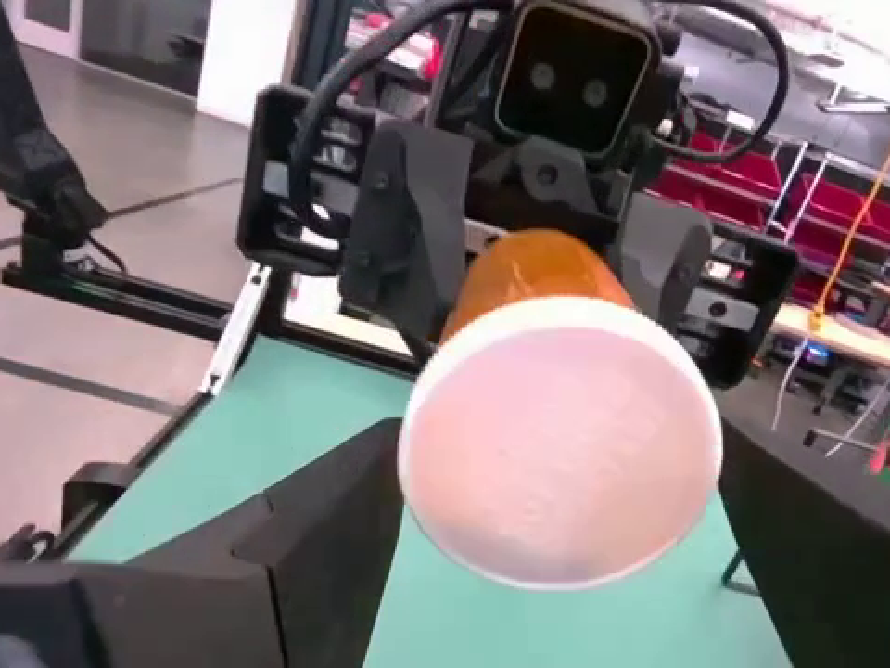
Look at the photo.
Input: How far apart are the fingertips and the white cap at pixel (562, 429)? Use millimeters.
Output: 27 mm
